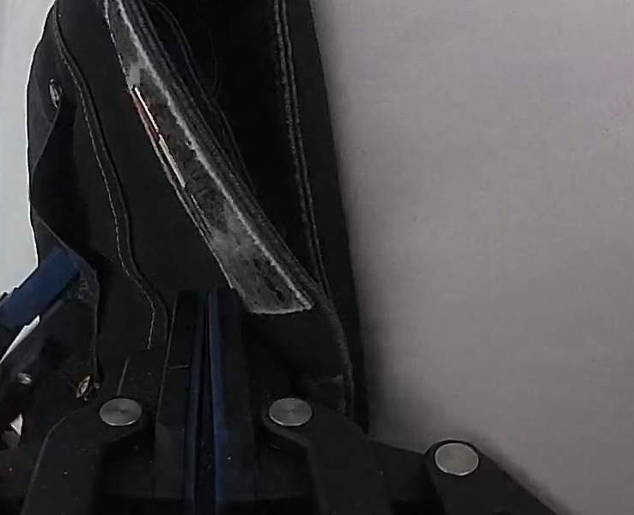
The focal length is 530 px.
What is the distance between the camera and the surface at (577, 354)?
around 6.9 cm
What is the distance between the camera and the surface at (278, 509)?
around 7.4 cm
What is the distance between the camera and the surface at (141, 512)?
around 7.1 cm
